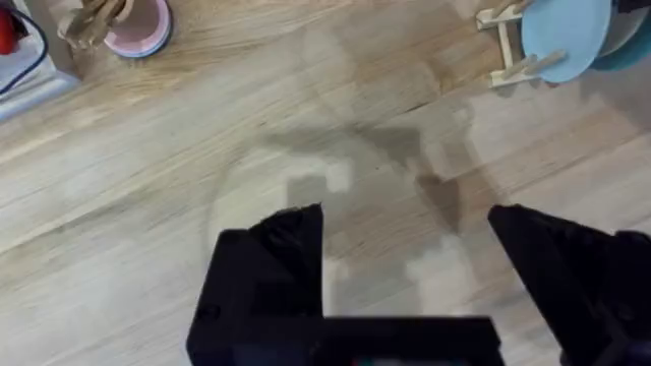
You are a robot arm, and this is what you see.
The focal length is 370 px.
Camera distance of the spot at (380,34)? 423 mm
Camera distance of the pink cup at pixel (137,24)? 387 mm
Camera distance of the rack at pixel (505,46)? 413 mm
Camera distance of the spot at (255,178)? 422 mm
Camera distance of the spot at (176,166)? 422 mm
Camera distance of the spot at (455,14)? 423 mm
